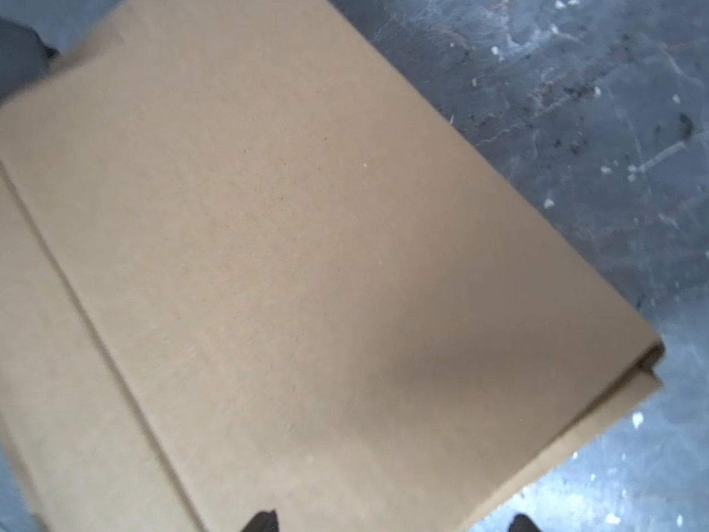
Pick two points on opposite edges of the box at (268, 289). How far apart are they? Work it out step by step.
Physical size: about 21.0 cm
Edge pixels: (20, 485), (462, 137)
Size in the image = sqrt((462 - 20)^2 + (485 - 137)^2) = 563 px
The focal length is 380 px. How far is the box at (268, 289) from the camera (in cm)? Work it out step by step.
Depth = focal length * physical size / size in the image = 380 * 21.0 / 563 = 14.2 cm
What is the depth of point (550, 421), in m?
0.12
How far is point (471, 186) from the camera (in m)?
0.14
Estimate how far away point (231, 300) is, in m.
0.14
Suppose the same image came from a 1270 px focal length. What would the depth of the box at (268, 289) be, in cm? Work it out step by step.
Depth = focal length * physical size / size in the image = 1270 * 21.0 / 563 = 47.4 cm
